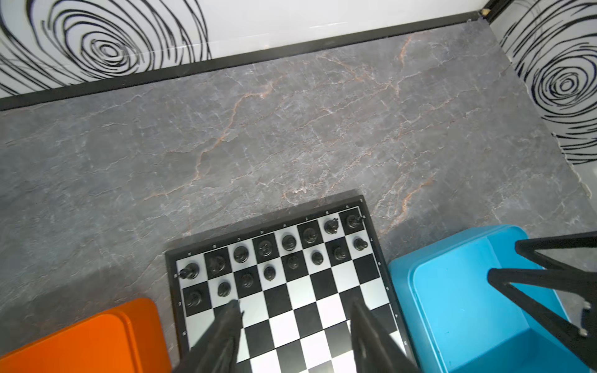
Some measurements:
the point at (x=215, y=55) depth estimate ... 38 cm
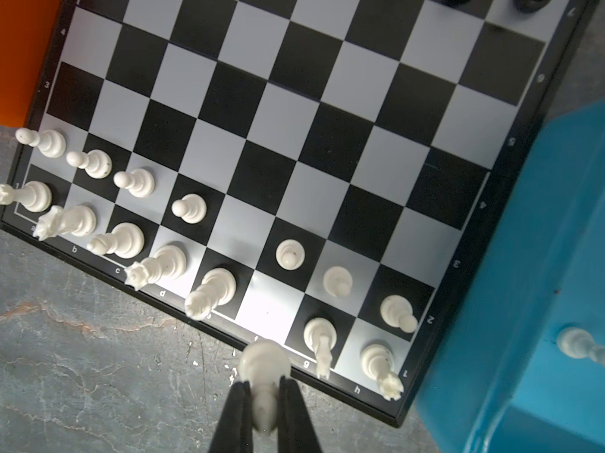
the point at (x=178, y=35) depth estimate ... 16 cm
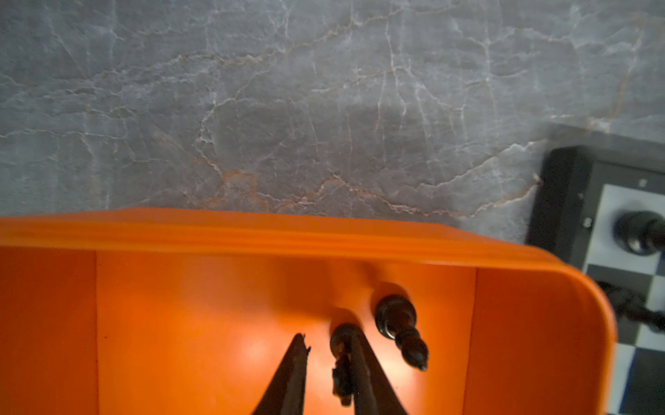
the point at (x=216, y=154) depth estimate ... 11 cm
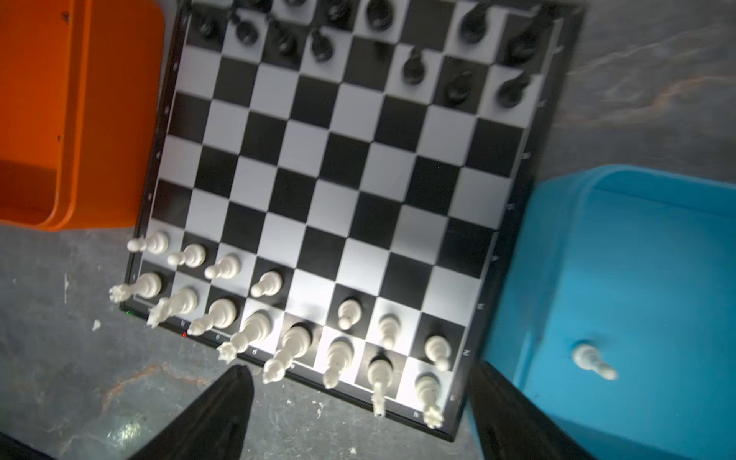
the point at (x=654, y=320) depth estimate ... 17 cm
